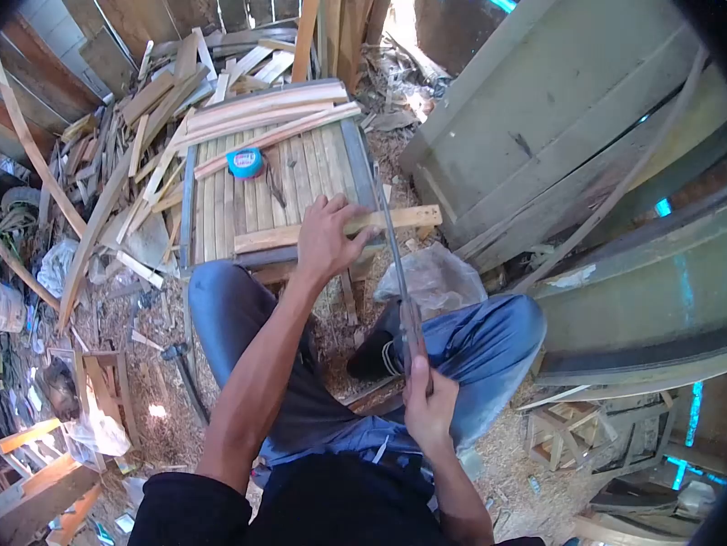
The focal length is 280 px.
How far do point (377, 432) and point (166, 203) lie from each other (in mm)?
859

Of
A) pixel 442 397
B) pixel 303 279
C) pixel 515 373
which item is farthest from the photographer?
pixel 515 373

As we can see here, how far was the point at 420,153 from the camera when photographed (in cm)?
75.1

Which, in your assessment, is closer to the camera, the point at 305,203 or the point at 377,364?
the point at 305,203

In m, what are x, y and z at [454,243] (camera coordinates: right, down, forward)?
(0.257, -0.085, 0.763)

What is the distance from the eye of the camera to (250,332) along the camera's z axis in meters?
0.320

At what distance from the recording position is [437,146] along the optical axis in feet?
2.296

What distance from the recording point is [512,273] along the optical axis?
819mm

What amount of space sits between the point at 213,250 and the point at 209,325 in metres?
0.150

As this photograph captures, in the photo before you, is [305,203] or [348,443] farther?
[305,203]

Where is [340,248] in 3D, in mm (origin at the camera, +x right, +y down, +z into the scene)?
(-30, -31, 357)

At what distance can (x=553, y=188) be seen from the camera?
1.522ft

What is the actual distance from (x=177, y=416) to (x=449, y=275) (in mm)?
950

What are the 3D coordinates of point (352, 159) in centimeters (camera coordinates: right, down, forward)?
(-1.8, -19.6, 45.4)

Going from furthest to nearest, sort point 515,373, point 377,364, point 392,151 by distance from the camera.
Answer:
point 392,151 → point 377,364 → point 515,373

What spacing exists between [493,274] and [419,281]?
8.62 inches

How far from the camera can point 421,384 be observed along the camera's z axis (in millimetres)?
291

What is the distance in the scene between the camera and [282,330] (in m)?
0.312

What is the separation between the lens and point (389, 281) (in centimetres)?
75.5

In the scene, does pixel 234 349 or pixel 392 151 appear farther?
pixel 392 151

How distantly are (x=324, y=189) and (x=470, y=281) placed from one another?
1.453 feet

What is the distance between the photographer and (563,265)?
1.770 feet

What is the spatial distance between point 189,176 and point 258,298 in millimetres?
292
